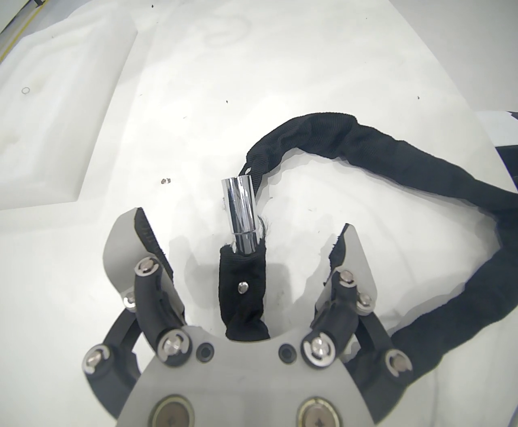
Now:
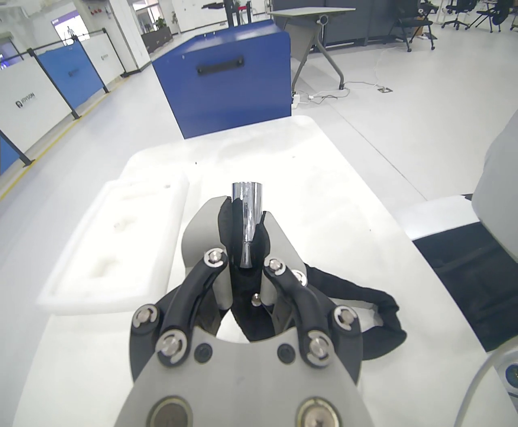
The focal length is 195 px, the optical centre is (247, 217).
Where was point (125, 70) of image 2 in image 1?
out of view
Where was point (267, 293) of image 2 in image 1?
moved
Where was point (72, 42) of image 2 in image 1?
out of view
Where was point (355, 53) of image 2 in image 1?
out of view
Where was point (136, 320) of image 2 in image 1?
on the gripper
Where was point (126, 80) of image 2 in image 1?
out of view
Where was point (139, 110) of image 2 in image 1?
out of view
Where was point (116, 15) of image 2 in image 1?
out of view
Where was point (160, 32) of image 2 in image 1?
out of view
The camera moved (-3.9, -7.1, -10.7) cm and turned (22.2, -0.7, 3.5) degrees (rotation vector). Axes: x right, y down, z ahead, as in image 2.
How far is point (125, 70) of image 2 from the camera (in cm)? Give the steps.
Same point in image 1: out of view, so can't triangulate
Depth by eye ≈ 473.9 cm
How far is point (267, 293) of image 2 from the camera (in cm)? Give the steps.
Same point in image 1: it moved, so can't triangulate
Depth by eye ≈ 8.8 cm
